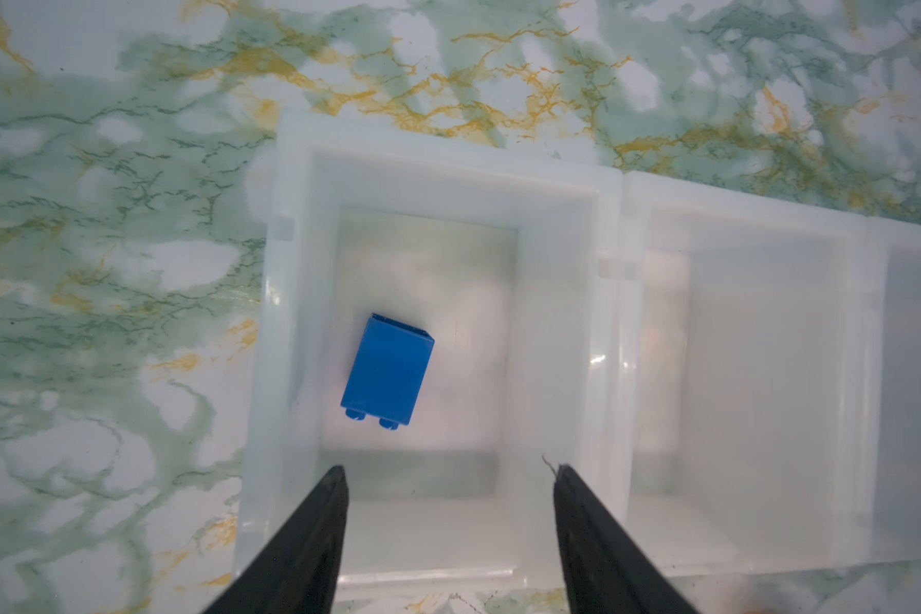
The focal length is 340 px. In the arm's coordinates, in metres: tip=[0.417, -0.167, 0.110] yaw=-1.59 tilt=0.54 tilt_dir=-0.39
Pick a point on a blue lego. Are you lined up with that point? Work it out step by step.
Blue lego: pixel (394, 348)
Where the gripper would land: (415, 410)
Error right in the picture ≈ -0.010 m
Error up in the picture ≈ 0.027 m
Picture right, in the arm's axes = (cos(yaw), sin(yaw)) = (cos(-1.59), sin(-1.59)) = (-0.019, -1.000)
Picture up, in the arm's axes = (-sin(yaw), cos(yaw)) = (1.000, -0.019)
Move = error right · picture right + error up · picture up = -0.010 · (-0.019, -1.000) + 0.027 · (1.000, -0.019) = (0.027, 0.009) m
New position = tip + move = (0.417, -0.167) + (0.027, 0.009) = (0.444, -0.158) m
Length of the move = √(0.027² + 0.009²) = 0.028 m
Lined up (within 0.02 m)? 0.028 ≥ 0.02, so no
